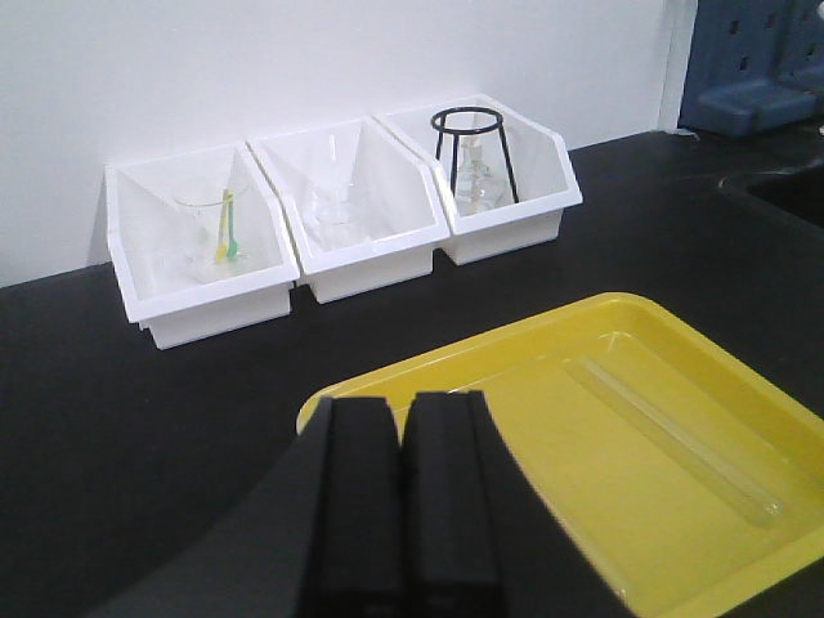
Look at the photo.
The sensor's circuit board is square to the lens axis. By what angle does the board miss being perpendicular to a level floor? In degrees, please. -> 36 deg
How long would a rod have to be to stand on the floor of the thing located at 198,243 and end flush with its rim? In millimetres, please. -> 97 mm
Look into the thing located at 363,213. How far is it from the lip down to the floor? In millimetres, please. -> 105 mm
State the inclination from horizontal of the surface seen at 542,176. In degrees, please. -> 86 deg
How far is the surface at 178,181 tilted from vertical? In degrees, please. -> 12 deg
